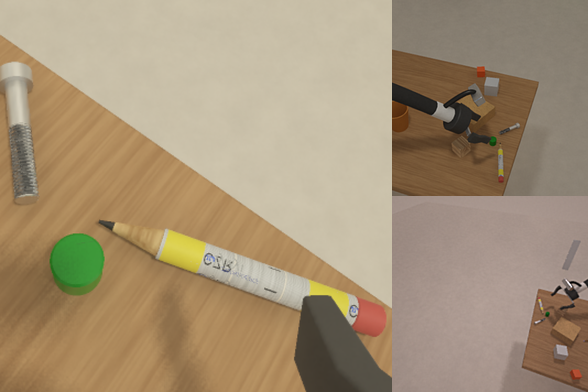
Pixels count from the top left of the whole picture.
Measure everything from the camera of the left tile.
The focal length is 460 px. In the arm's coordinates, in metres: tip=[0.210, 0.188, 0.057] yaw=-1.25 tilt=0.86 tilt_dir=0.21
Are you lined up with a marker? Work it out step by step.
Marker: at (248, 274)
Going straight down, the gripper lands at: (99, 351)
Error right in the picture ≈ 0.067 m
Error up in the picture ≈ 0.033 m
Picture right, in the arm's axes = (cos(yaw), sin(yaw)) = (cos(-1.25), sin(-1.25)) = (0.315, -0.949)
Picture up, in the arm's axes = (-sin(yaw), cos(yaw)) = (0.949, 0.315)
Move = error right * picture right + error up * picture up = 0.067 * (0.315, -0.949) + 0.033 * (0.949, 0.315) = (0.052, -0.053) m
Goal = tip + move = (0.210, 0.188) + (0.052, -0.053) = (0.262, 0.135) m
Distance to move = sqrt(0.052^2 + (-0.053)^2) = 0.074 m
Lined up (within 0.02 m)? 0.074 >= 0.02, so no
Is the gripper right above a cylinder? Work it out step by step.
Cylinder: at (77, 263)
Going straight down, the gripper lands at: (99, 351)
Error right in the picture ≈ -0.011 m
Error up in the picture ≈ 0.033 m
Picture right, in the arm's axes = (cos(yaw), sin(yaw)) = (cos(-1.25), sin(-1.25)) = (0.315, -0.949)
Picture up, in the arm's axes = (-sin(yaw), cos(yaw)) = (0.949, 0.315)
Move = error right * picture right + error up * picture up = -0.011 * (0.315, -0.949) + 0.033 * (0.949, 0.315) = (0.028, 0.021) m
Goal = tip + move = (0.210, 0.188) + (0.028, 0.021) = (0.238, 0.209) m
Distance to move = sqrt(0.028^2 + 0.021^2) = 0.035 m
Lined up (within 0.02 m)? 0.035 >= 0.02, so no
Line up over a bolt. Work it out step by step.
Bolt: at (20, 129)
Going straight down, the gripper lands at: (99, 351)
Error right in the picture ≈ -0.045 m
Error up in the picture ≈ 0.103 m
Picture right, in the arm's axes = (cos(yaw), sin(yaw)) = (cos(-1.25), sin(-1.25)) = (0.315, -0.949)
Picture up, in the arm's axes = (-sin(yaw), cos(yaw)) = (0.949, 0.315)
Move = error right * picture right + error up * picture up = -0.045 * (0.315, -0.949) + 0.103 * (0.949, 0.315) = (0.084, 0.075) m
Goal = tip + move = (0.210, 0.188) + (0.084, 0.075) = (0.294, 0.263) m
Distance to move = sqrt(0.084^2 + 0.075^2) = 0.113 m
Lined up before moving (within 0.02 m)? 0.113 >= 0.02, so no
